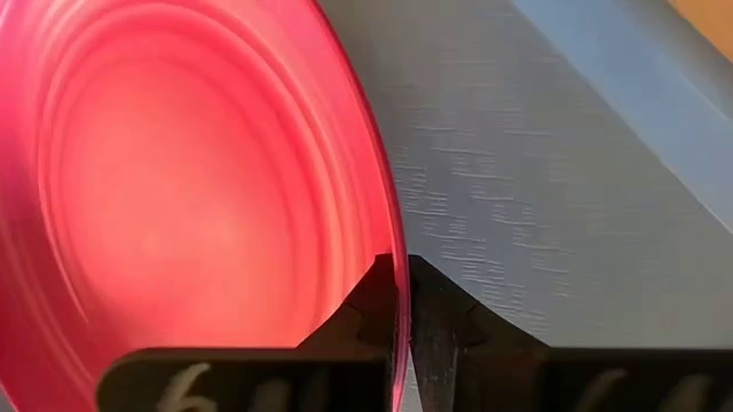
1. Camera-to-point at (175, 311) range?
0.170 m.
2. Length of the straight line joining the point at (175, 311) and the point at (274, 278)?
0.060 m.
3. What is the distance between the camera and the point at (694, 342)?
0.125 m.
4. the point at (641, 188) further than 0.08 m from cam
Yes or no?
Yes.
